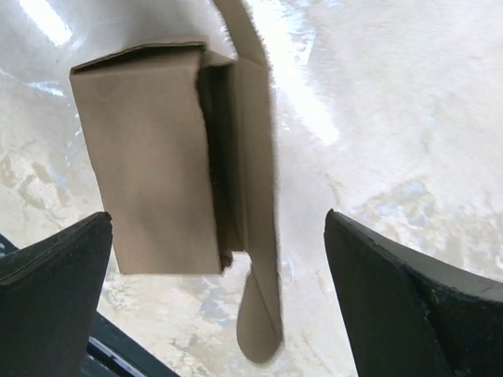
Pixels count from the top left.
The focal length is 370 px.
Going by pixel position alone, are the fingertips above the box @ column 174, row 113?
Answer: no
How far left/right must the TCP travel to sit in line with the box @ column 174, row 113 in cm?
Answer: left: 1.8
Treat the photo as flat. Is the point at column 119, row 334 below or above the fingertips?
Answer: below
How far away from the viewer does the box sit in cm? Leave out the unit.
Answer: 15.5
